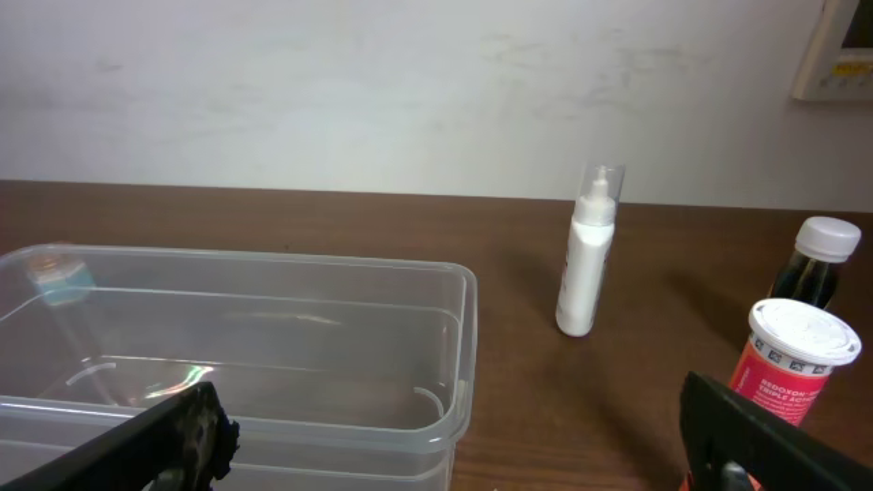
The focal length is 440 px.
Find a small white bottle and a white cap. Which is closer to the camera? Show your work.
Small white bottle: at (592, 227), depth ≈ 32.0 cm
White cap: at (828, 236), depth ≈ 28.5 cm
Compare the depths: 28.5 < 32.0
Closer to the camera: white cap
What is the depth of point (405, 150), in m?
0.606
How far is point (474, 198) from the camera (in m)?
0.614
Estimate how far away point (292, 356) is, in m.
0.322
